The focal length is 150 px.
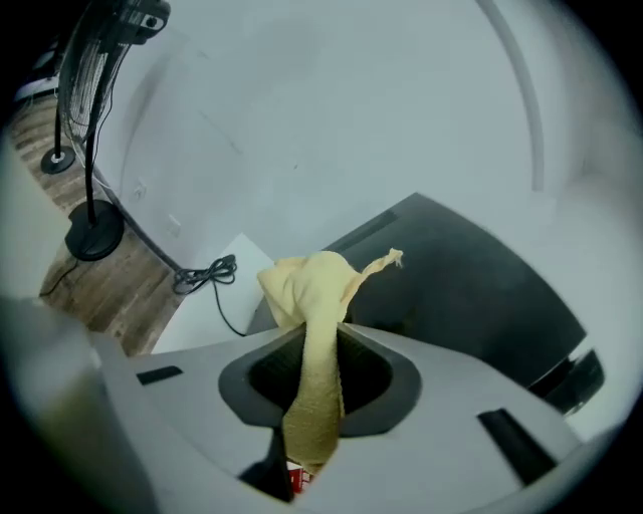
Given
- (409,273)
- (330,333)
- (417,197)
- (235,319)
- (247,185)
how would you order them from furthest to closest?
1. (247,185)
2. (235,319)
3. (417,197)
4. (409,273)
5. (330,333)

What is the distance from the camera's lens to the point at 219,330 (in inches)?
11.01

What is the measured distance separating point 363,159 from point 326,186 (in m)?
0.153

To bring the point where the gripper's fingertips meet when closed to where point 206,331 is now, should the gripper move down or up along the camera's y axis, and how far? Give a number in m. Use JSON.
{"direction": "down", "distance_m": 0.117}

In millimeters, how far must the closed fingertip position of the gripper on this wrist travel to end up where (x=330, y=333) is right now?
15

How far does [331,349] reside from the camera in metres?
0.094

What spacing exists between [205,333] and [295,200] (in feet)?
1.557

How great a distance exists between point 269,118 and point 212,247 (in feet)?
1.935

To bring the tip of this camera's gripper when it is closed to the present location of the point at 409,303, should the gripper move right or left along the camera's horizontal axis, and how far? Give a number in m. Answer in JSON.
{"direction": "right", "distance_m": 0.091}

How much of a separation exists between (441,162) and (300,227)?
58.4 cm

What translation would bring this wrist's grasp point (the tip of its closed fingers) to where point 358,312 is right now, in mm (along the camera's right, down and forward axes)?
(47, 17, 61)

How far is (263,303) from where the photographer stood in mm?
379

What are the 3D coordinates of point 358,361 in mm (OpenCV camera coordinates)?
(19, 62, 74)

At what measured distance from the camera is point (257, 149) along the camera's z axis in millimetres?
420

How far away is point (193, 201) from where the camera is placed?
50.9 cm

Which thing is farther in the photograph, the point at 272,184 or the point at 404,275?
the point at 272,184

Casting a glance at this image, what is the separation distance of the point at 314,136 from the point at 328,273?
0.474 metres

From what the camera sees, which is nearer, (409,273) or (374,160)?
(409,273)

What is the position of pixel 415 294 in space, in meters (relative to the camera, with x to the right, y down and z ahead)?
(0.092, 0.042, 0.136)

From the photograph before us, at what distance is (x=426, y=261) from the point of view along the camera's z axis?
0.507ft

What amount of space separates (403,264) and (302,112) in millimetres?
501

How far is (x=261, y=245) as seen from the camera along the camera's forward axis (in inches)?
24.10

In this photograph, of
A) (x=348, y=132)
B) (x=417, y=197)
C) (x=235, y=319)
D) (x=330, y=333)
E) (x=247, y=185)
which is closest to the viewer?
(x=330, y=333)

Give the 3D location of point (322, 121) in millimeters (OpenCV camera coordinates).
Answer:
(-6, -397, 377)

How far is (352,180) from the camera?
485mm

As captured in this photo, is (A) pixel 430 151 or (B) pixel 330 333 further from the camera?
(A) pixel 430 151

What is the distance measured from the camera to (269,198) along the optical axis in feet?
1.690
